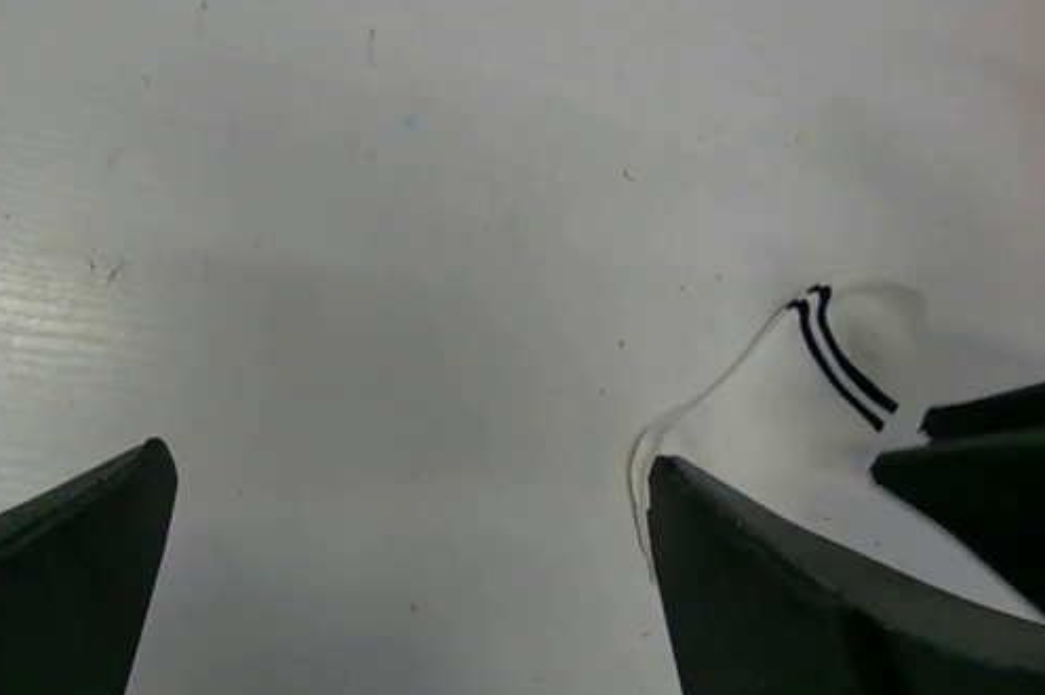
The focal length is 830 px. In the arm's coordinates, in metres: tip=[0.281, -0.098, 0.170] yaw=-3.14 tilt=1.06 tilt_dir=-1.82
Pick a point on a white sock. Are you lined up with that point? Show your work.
White sock: pixel (820, 392)
Going straight down, the gripper lands at: (246, 471)
Gap right in the image ≈ 0.274 m
Gap up in the image ≈ 0.043 m
Image right, in the arm's axes = (cos(yaw), sin(yaw)) = (cos(-3.14), sin(-3.14)) = (-1.000, -0.002)
Image up, in the arm's axes = (-sin(yaw), cos(yaw)) = (0.002, -1.000)
Move = gap right × image right + gap up × image up = 0.274 × (-1.000, -0.002) + 0.043 × (0.002, -1.000) = (-0.274, -0.044) m
Goal = tip + move = (0.281, -0.098) + (-0.274, -0.044) = (0.007, -0.142) m
Length of the move = √((-0.274)² + (-0.044)²) = 0.278 m
Lined up (within 0.02 m)? 0.278 ≥ 0.02, so no
